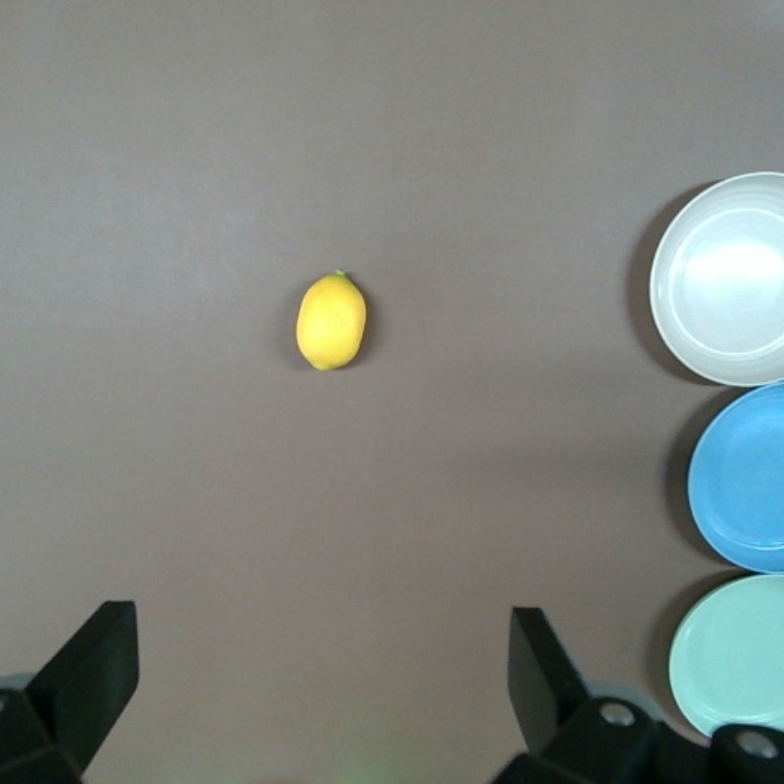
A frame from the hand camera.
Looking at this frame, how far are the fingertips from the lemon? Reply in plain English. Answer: The gap between the jaw tips and the lemon is about 426 millimeters.
